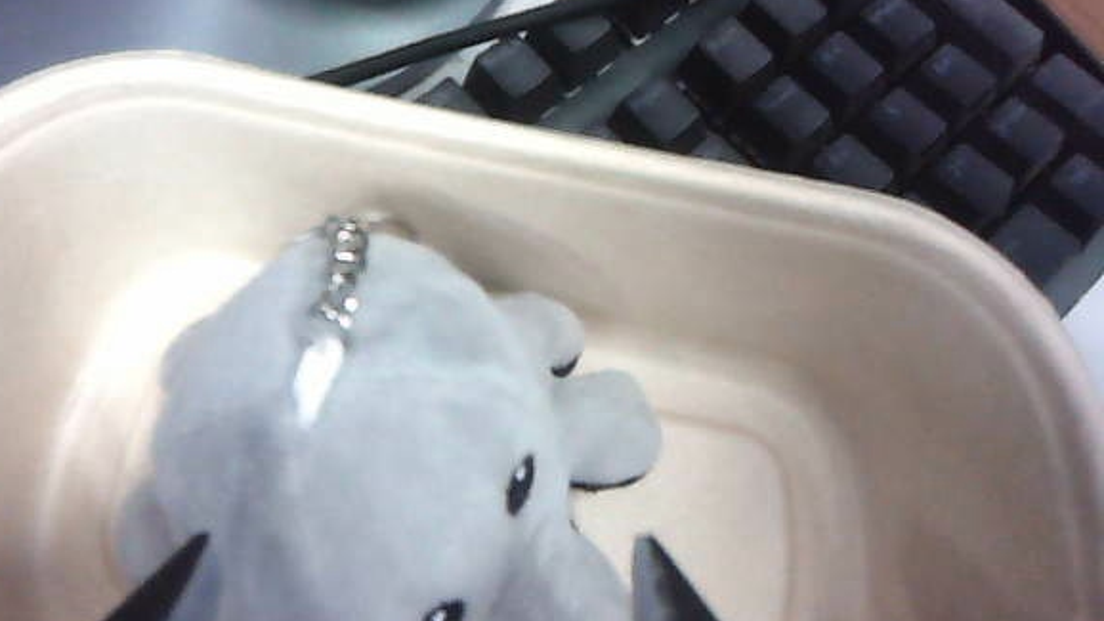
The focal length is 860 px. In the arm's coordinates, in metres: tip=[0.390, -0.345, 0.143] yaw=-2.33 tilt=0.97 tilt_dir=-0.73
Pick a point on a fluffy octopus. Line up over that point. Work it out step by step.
Fluffy octopus: pixel (379, 448)
Going straight down, the gripper lands at: (437, 560)
Error right in the picture ~ -0.007 m
Error up in the picture ~ 0.011 m
Picture right, in the arm's axes = (cos(yaw), sin(yaw)) = (cos(-2.33), sin(-2.33)) = (-0.688, -0.725)
Picture up, in the arm's axes = (-sin(yaw), cos(yaw)) = (0.725, -0.688)
Move = error right * picture right + error up * picture up = -0.007 * (-0.688, -0.725) + 0.011 * (0.725, -0.688) = (0.013, -0.002) m
New position = tip + move = (0.390, -0.345) + (0.013, -0.002) = (0.403, -0.347) m
Distance to move = sqrt(0.013**2 + (-0.002)**2) = 0.013 m
Lined up to begin with (within 0.02 m)? 0.013 < 0.02, so yes
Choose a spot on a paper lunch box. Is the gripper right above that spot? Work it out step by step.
Paper lunch box: pixel (644, 159)
Going straight down, the gripper lands at: (437, 560)
Error right in the picture ~ 0.029 m
Error up in the picture ~ 0.059 m
Picture right, in the arm's axes = (cos(yaw), sin(yaw)) = (cos(-2.33), sin(-2.33)) = (-0.688, -0.725)
Picture up, in the arm's axes = (-sin(yaw), cos(yaw)) = (0.725, -0.688)
Move = error right * picture right + error up * picture up = 0.029 * (-0.688, -0.725) + 0.059 * (0.725, -0.688) = (0.023, -0.062) m
New position = tip + move = (0.390, -0.345) + (0.023, -0.062) = (0.413, -0.407) m
Distance to move = sqrt(0.023**2 + (-0.062)**2) = 0.066 m
Lined up (within 0.02 m)? 0.066 >= 0.02, so no
